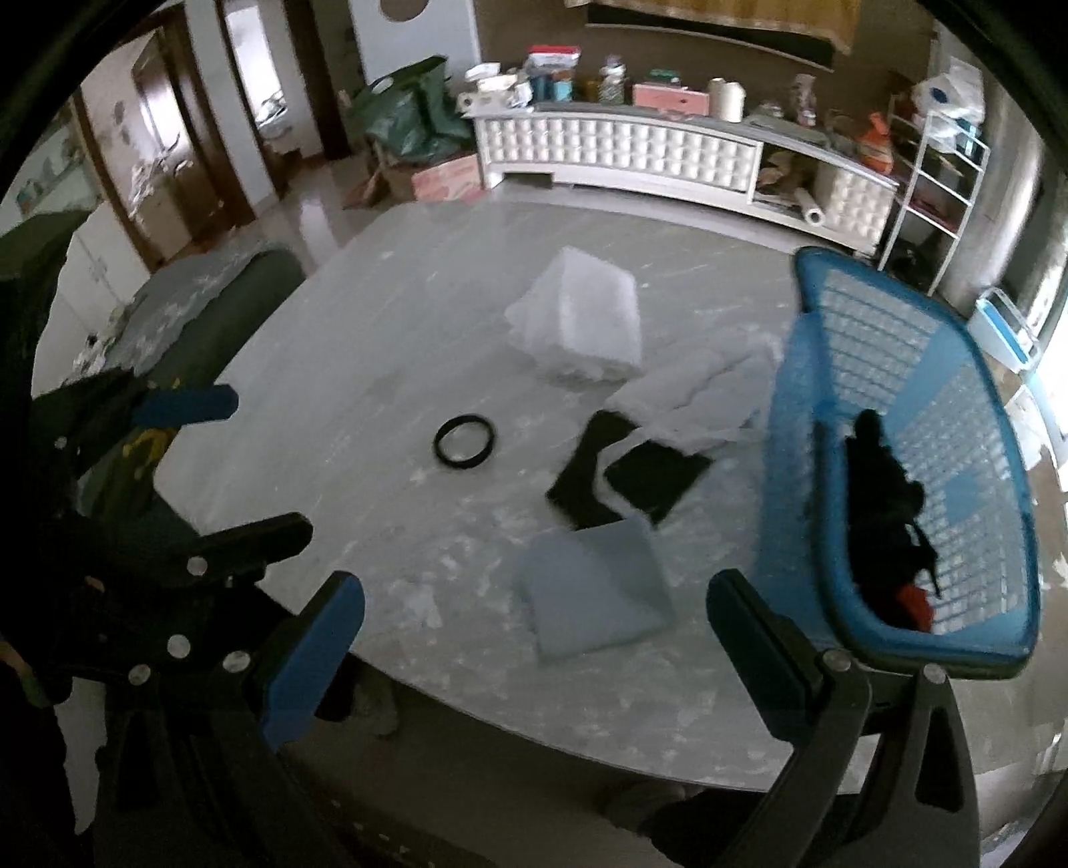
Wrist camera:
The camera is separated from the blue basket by 0.226 metres.
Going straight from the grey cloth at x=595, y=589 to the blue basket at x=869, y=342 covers 0.275 metres.
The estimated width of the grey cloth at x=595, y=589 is 0.082 metres.
